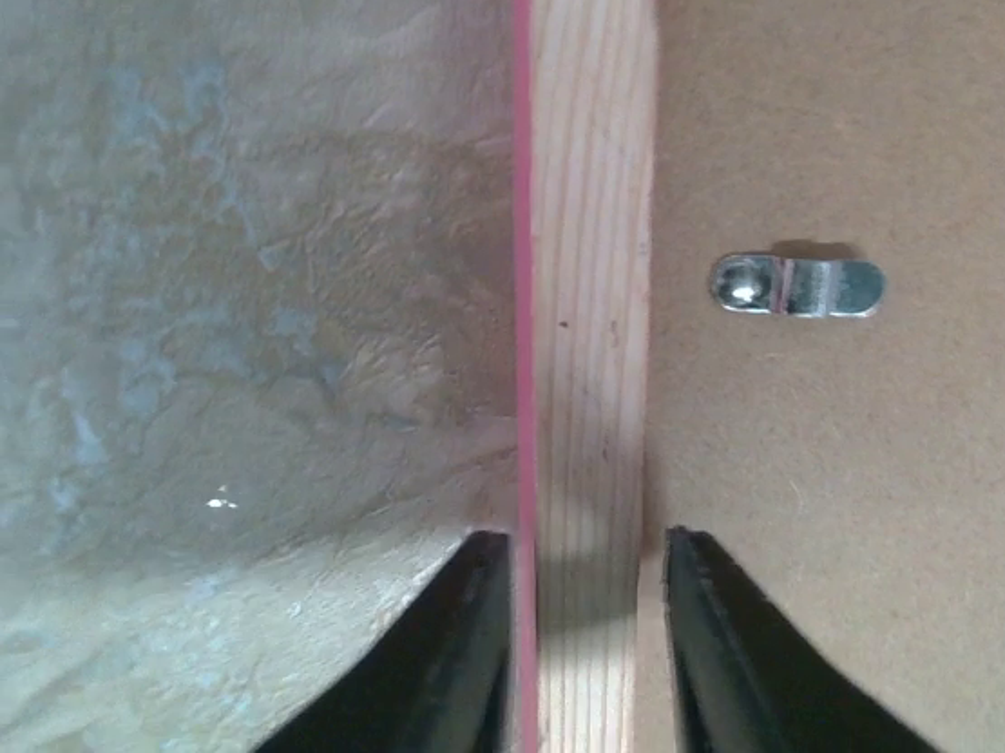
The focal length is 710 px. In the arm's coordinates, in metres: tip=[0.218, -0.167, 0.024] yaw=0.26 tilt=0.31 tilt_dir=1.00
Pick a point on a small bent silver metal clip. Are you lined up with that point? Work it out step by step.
Small bent silver metal clip: pixel (757, 283)
Going straight down, the gripper lands at: (591, 571)
Offset right in the image ~ 0.024 m
Offset up in the image ~ 0.037 m
Image right, in the arm's axes = (cos(yaw), sin(yaw)) = (cos(0.26), sin(0.26)) = (0.966, 0.257)
Image up, in the arm's axes = (-sin(yaw), cos(yaw)) = (-0.257, 0.966)
Move = offset right * image right + offset up * image up = 0.024 * (0.966, 0.257) + 0.037 * (-0.257, 0.966) = (0.014, 0.042) m
Target = tip + move = (0.218, -0.167) + (0.014, 0.042) = (0.232, -0.125) m
Distance to move = sqrt(0.014**2 + 0.042**2) = 0.044 m
Lined up (within 0.02 m)? 0.044 >= 0.02, so no
